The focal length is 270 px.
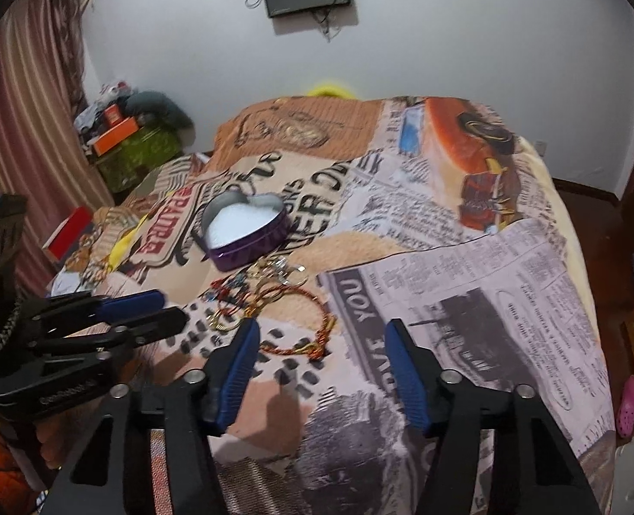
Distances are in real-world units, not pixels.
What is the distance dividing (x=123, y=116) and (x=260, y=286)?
5.225 feet

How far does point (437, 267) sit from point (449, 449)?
0.206 m

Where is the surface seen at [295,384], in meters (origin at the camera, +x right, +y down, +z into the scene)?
(-0.013, 0.075, 0.145)

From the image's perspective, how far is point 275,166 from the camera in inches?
16.20

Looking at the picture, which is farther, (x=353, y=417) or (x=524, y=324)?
(x=524, y=324)

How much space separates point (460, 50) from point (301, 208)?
128.3 centimetres

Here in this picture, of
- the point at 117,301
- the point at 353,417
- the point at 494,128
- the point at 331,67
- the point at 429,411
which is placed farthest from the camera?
the point at 331,67

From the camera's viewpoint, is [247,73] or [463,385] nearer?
[463,385]

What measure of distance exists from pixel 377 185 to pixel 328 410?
309mm

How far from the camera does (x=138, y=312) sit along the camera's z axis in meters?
0.163

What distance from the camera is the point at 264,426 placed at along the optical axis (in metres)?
0.123

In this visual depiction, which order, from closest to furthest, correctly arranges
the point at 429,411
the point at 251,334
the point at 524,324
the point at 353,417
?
1. the point at 429,411
2. the point at 251,334
3. the point at 353,417
4. the point at 524,324

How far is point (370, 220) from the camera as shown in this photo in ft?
0.861

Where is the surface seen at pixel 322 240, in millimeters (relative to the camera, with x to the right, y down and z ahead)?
(5, -16, 252)

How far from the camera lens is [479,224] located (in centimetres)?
27.6

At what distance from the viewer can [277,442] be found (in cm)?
11.4

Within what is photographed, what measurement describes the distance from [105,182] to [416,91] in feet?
6.512

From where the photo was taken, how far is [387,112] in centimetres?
63.2

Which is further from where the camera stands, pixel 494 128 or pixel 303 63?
pixel 303 63

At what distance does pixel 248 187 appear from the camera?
1.155 feet

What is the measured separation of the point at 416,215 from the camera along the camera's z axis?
277mm

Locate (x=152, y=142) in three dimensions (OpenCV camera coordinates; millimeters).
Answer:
(-1021, -718, 1322)

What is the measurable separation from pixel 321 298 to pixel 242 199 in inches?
7.29
